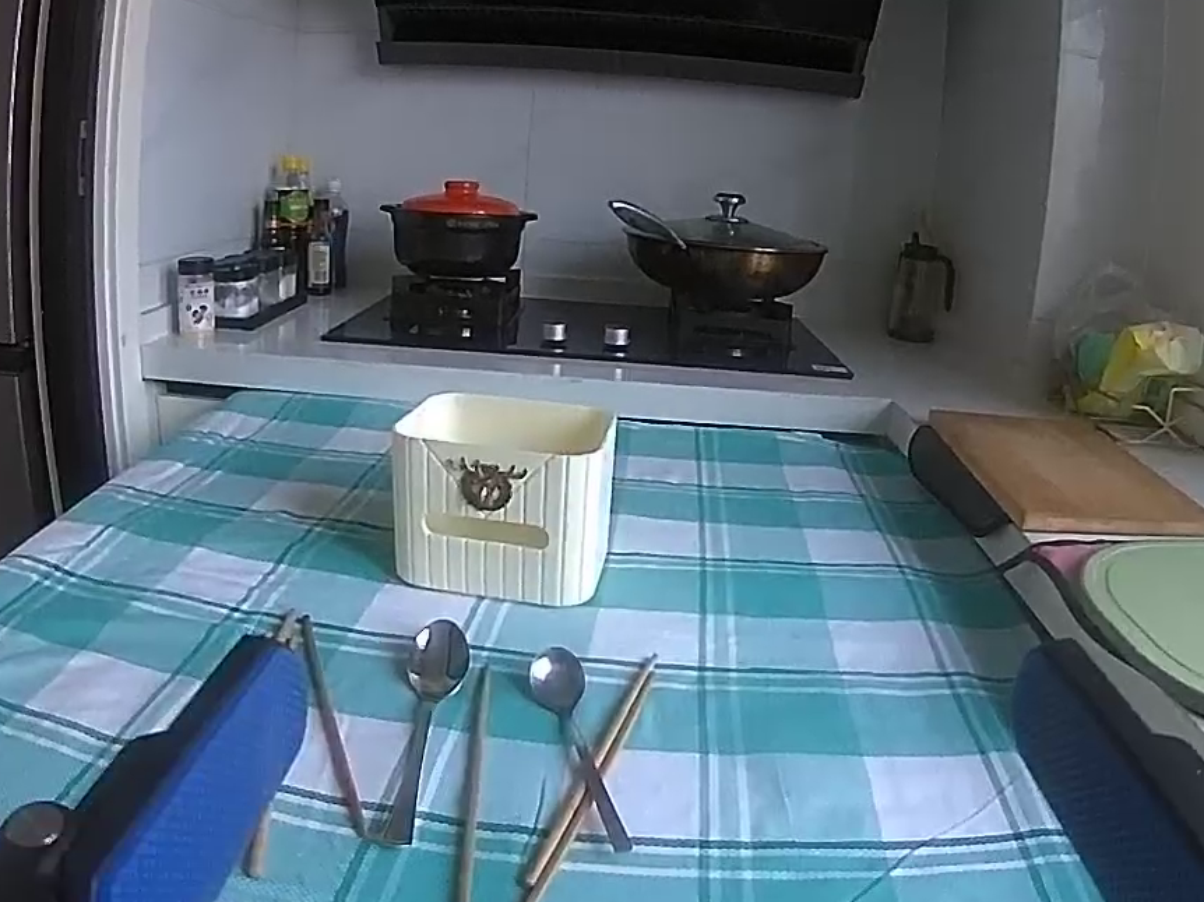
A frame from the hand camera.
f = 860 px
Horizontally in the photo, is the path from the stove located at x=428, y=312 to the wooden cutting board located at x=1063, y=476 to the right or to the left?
right
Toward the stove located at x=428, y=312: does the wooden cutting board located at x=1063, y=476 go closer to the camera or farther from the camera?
farther
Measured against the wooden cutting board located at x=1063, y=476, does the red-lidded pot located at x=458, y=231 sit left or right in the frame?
left
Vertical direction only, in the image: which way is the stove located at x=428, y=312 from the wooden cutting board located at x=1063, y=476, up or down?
up
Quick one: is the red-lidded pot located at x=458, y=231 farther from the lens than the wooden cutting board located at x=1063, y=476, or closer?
farther
